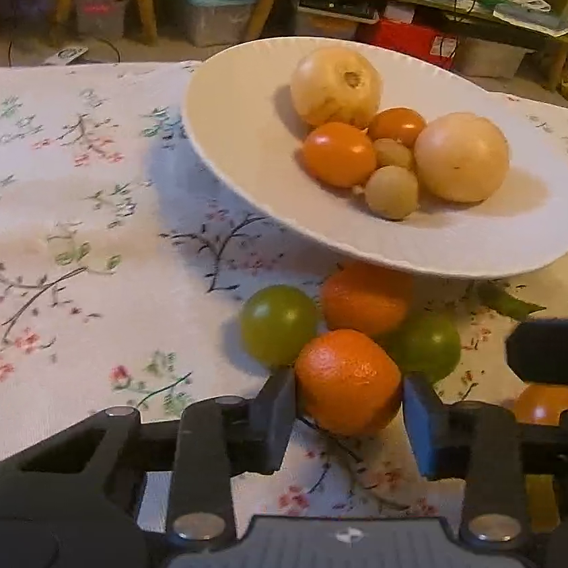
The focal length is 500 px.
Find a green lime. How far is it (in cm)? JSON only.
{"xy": [279, 320], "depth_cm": 17.1}
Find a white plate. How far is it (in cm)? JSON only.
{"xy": [241, 125], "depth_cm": 23.4}
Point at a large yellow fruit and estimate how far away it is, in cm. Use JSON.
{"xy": [462, 155], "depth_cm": 23.6}
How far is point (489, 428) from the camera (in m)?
0.094
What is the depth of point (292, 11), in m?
1.040
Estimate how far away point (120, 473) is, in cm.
7.4
